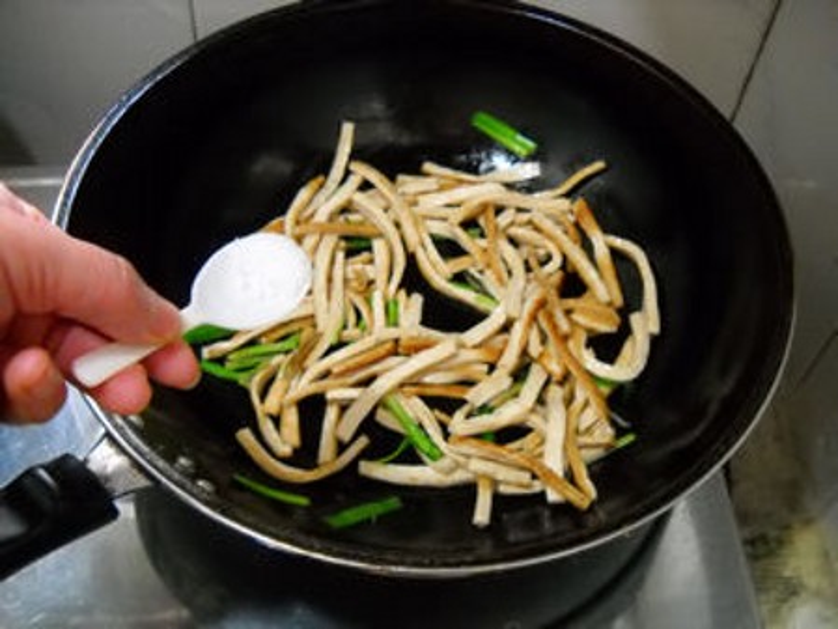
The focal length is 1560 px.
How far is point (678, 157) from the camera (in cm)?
64.5
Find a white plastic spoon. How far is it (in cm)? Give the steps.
Position in the image: (224, 297)
Endpoints: (77, 377), (305, 252)
Size in pixels = √((305 − 77)² + (377 − 252)²) = 260 px
True size ≈ 10.2 cm
Depth = focal length × true size / size in pixels = 1560 × 10.2 / 260 = 61.2 cm
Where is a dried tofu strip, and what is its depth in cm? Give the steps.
Position in the image: (523, 463)
Endpoints: (452, 437), (590, 501)
Size in pixels = √((590 − 452)² + (501 − 437)²) = 152 px
True size ≈ 5.6 cm
Depth = focal length × true size / size in pixels = 1560 × 5.6 / 152 = 57.5 cm
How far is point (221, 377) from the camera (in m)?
0.62
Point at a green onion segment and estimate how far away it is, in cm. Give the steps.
Position in the image: (363, 512)
Endpoints: (327, 523), (400, 501)
Size in pixels = √((400 − 327)² + (523 − 501)²) = 76 px
True size ≈ 2.8 cm
Depth = focal length × true size / size in pixels = 1560 × 2.8 / 76 = 57.5 cm
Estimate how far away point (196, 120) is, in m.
0.66
